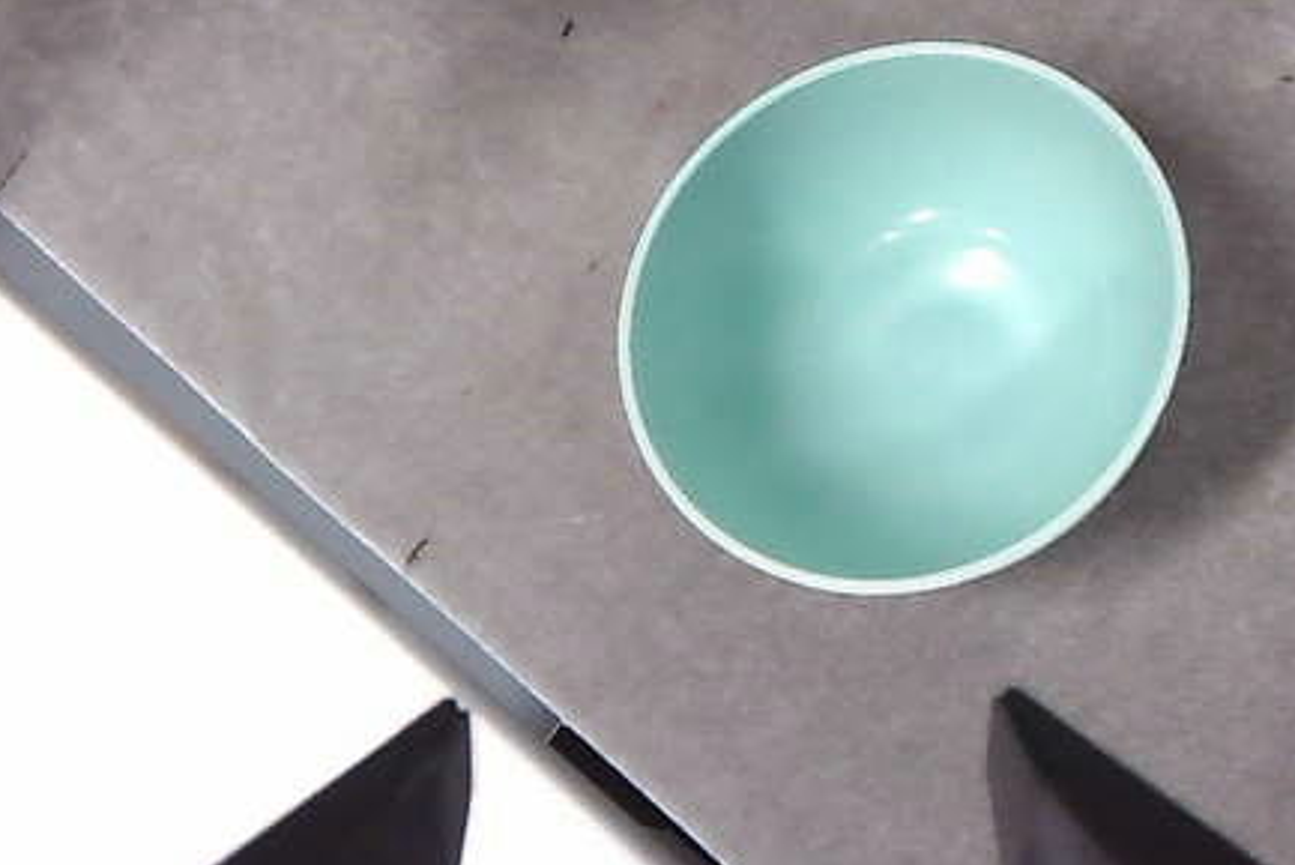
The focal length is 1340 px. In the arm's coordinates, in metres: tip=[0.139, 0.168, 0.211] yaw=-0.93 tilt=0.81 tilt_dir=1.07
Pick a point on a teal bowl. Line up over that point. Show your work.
Teal bowl: pixel (910, 291)
Going straight down, the gripper lands at: (1078, 838)
Gap right in the image ≈ -0.027 m
Gap up in the image ≈ 0.129 m
Image right, in the arm's axes = (cos(yaw), sin(yaw)) = (cos(-0.93), sin(-0.93)) = (0.598, -0.802)
Image up, in the arm's axes = (-sin(yaw), cos(yaw)) = (0.802, 0.598)
Move = gap right × image right + gap up × image up = -0.027 × (0.598, -0.802) + 0.129 × (0.802, 0.598) = (0.087, 0.099) m
Goal = tip + move = (0.139, 0.168) + (0.087, 0.099) = (0.226, 0.267) m
Length of the move = √(0.087² + 0.099²) = 0.132 m
Lined up to begin with (within 0.02 m)? 0.132 ≥ 0.02, so no
